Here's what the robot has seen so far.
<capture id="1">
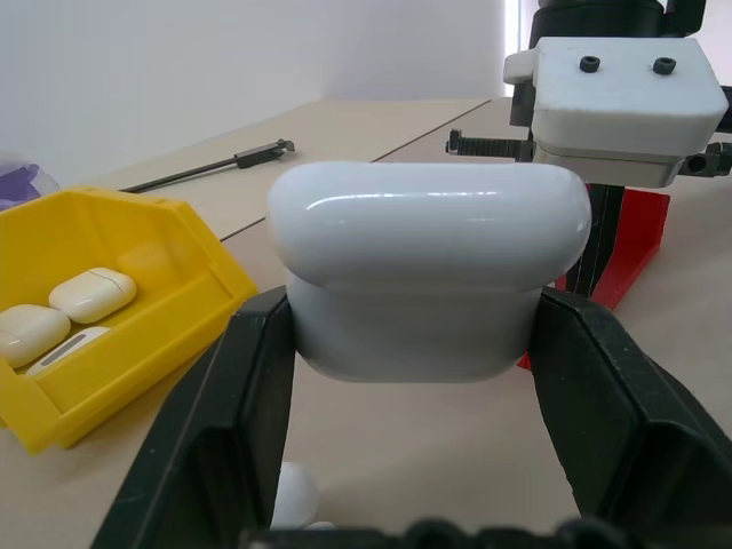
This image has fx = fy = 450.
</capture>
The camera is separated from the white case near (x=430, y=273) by 3 inches.
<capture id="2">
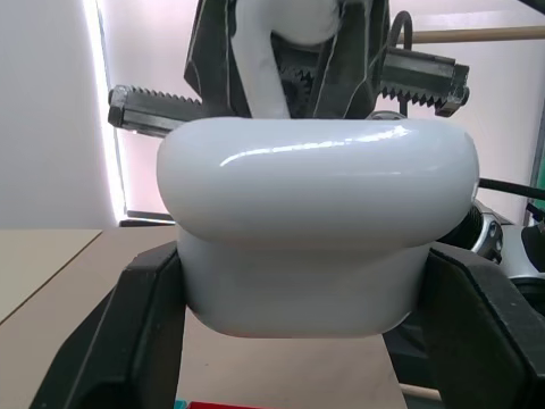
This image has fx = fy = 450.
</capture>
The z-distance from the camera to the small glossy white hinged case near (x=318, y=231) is 3 inches.
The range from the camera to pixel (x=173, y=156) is 3 inches.
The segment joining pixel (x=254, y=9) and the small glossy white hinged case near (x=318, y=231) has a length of 2 inches.
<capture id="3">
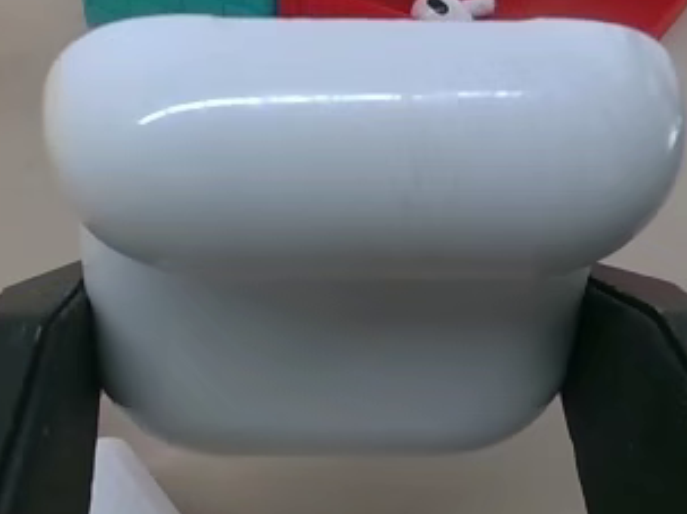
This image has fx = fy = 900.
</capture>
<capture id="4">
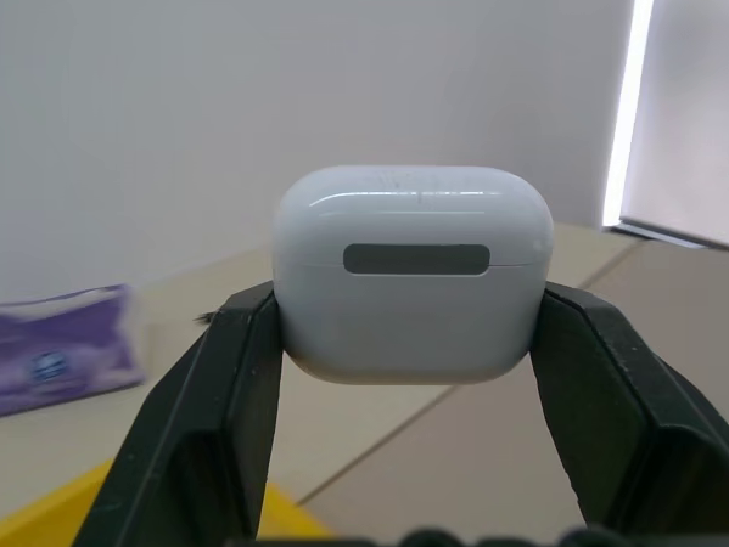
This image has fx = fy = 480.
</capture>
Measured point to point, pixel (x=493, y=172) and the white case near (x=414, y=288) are 1 inch apart.
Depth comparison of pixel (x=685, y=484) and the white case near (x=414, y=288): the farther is the white case near (x=414, y=288).
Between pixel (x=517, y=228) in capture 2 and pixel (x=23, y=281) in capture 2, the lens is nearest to pixel (x=517, y=228) in capture 2.
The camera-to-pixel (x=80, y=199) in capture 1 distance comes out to 12 inches.
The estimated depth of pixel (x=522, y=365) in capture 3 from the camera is 4 inches.
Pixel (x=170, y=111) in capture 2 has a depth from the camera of 5 inches.
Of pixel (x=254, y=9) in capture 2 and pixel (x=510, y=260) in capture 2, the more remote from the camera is pixel (x=510, y=260) in capture 2.
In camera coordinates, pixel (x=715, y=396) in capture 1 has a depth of 6 inches.
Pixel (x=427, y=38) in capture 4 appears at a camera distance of 32 inches.
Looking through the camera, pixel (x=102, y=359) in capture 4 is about 14 inches away.
